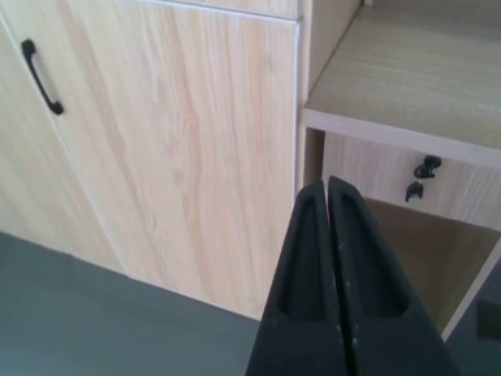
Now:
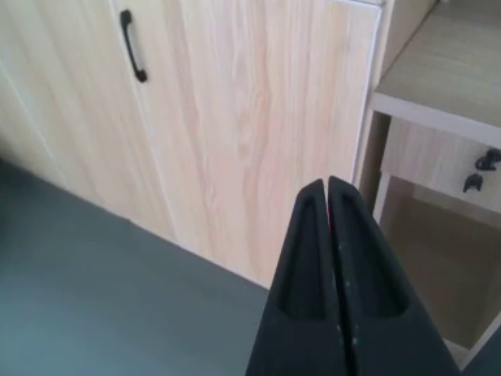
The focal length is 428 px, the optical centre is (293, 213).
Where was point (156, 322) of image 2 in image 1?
[111, 360]
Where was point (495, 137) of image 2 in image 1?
[430, 145]
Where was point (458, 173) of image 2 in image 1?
[399, 183]
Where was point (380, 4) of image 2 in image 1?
[297, 19]
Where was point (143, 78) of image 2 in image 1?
[59, 110]
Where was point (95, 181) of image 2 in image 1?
[26, 219]
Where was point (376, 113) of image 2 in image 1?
[309, 130]
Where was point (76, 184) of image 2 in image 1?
[6, 223]
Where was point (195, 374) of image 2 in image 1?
out of view
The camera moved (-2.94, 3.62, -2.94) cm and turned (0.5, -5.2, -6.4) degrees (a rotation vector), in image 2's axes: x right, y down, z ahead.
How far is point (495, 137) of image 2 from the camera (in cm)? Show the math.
Same point in image 1: (430, 145)
Lens distortion: small
With the camera's turn undone = (430, 145) rotated by (-0.5, 5.2, 6.4) degrees = (481, 165)
Parallax in y = 165 - 137 = 28 px
Pixels from centre = 165 - 213 = -48 px
Depth = (focal length * move down - pixels from centre * move ahead) / parallax = (428 * 3.62 - (-48) * (-2.94)) / 28 = (1549.36 - 141.12) / 28 = 1408.24 / 28 = 50.3 cm
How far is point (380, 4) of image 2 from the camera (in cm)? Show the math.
Same point in image 1: (297, 19)
Lens distortion: small
With the camera's turn undone = (297, 19) rotated by (-0.5, 5.2, 6.4) degrees = (357, 26)
Parallax in x = 357 - 380 = -23 px
Pixels from centre = 357 - 293 = 64 px
Depth = (focal length * move right - pixels from centre * move ahead) / parallax = (428 * (-2.94) - 64 * (-2.94)) / (-23) = (-1258.32 - (-188.16)) / (-23) = -1070.16 / (-23) = 46.5 cm
